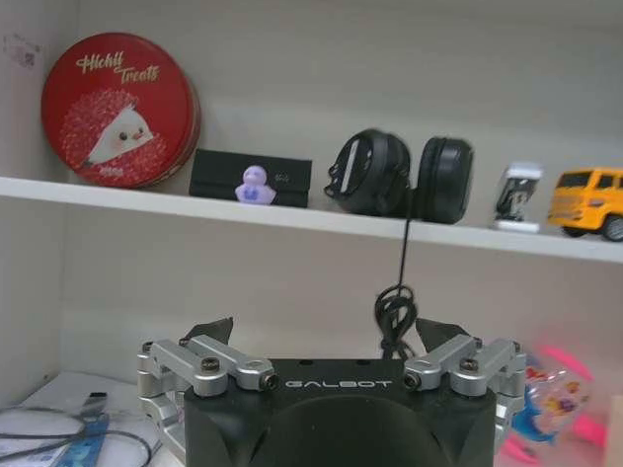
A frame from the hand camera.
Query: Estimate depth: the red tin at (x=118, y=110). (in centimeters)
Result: Estimated at 53.9 centimeters.
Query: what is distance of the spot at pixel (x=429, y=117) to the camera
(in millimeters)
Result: Roughly 613 millimeters.
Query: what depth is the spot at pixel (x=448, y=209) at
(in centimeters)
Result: 41.3 centimeters, roughly.
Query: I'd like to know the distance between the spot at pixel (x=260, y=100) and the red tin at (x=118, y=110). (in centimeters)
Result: Close to 20.7 centimeters.
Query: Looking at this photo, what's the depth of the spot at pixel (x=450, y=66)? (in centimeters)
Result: Close to 60.7 centimeters.
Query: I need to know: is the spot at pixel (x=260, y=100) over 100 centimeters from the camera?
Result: No.
